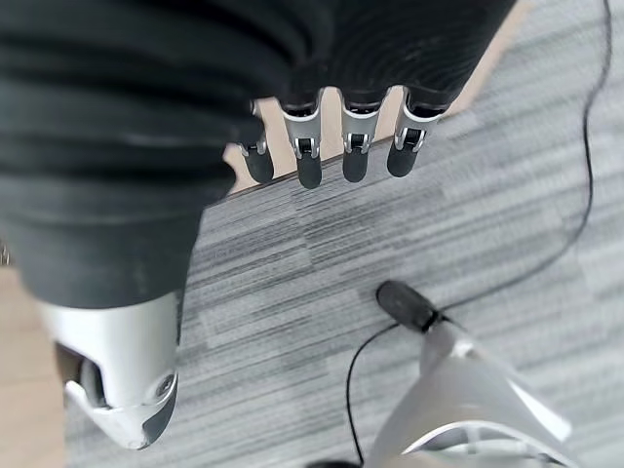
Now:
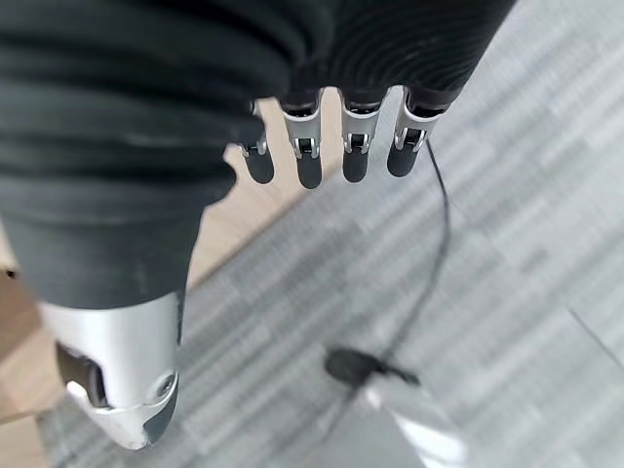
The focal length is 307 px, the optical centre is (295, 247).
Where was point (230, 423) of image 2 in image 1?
[244, 328]
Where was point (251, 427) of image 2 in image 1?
[262, 339]
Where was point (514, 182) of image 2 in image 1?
out of view
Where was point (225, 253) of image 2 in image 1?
hidden
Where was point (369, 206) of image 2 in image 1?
[465, 172]
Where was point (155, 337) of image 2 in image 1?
on the gripper
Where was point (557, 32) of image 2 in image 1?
out of view
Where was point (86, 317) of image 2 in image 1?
on the gripper
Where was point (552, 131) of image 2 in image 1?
out of view
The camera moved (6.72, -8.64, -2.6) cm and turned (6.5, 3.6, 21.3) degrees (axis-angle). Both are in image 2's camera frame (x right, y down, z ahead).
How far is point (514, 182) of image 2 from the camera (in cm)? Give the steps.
Match in image 1: out of view, so can't triangulate
Depth ≈ 61.3 cm
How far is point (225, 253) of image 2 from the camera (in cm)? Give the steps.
Match in image 1: hidden, so can't triangulate
Depth ≈ 59.5 cm
